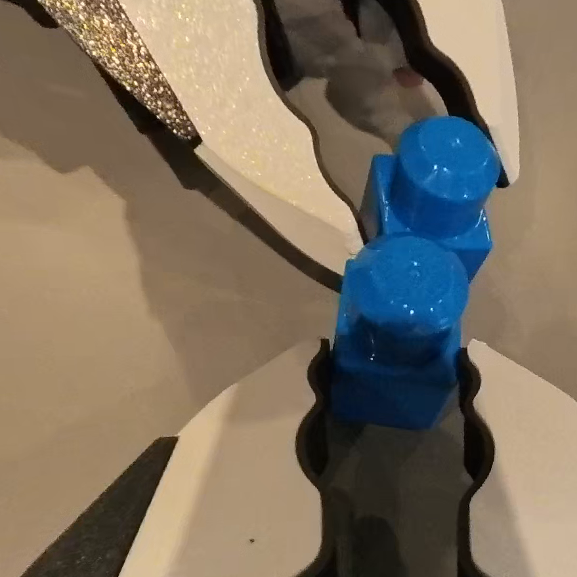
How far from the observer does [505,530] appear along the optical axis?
0.213 ft

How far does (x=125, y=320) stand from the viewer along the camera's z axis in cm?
17.1

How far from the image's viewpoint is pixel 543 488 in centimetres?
7.1

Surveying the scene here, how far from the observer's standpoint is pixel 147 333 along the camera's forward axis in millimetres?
169

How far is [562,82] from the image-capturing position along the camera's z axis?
24.0 centimetres

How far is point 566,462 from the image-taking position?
7.6cm

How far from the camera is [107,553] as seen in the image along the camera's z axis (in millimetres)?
73

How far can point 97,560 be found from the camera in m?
0.072
